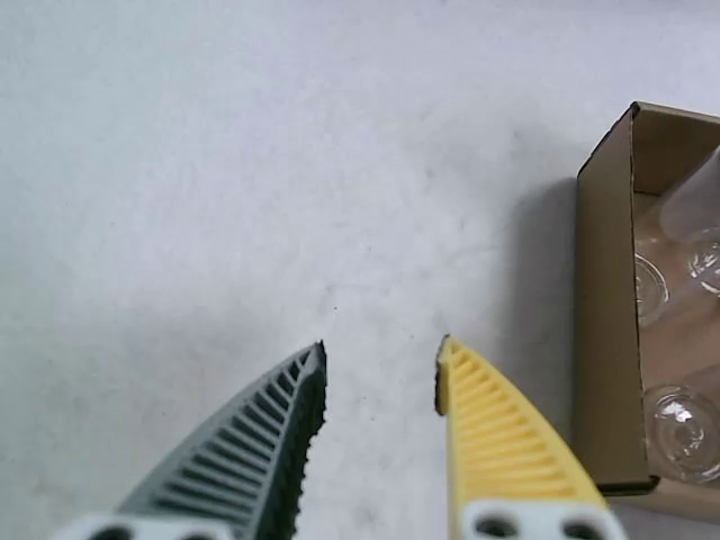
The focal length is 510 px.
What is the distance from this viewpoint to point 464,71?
294 mm

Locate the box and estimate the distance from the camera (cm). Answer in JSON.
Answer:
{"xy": [602, 305], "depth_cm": 20.0}

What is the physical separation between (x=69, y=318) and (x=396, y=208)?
14.9cm

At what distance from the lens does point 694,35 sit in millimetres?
335

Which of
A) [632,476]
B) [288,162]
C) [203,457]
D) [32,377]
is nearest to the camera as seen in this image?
[203,457]

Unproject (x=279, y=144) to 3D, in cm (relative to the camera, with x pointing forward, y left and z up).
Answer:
(25.5, 4.1, 6.4)

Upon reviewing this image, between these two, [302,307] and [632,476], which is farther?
[302,307]

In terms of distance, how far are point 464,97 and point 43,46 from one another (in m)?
0.226

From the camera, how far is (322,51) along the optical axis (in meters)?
0.288

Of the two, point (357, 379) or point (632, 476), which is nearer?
point (632, 476)

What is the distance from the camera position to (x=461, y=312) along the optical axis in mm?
225

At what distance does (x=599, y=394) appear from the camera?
18.8 cm

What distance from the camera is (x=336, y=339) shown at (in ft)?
0.698

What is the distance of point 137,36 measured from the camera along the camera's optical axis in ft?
0.909

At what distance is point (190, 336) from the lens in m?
0.207

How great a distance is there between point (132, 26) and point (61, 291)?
15.9 centimetres

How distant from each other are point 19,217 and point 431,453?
0.202 metres

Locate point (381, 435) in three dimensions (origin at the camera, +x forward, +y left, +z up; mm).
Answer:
(197, -8, -64)
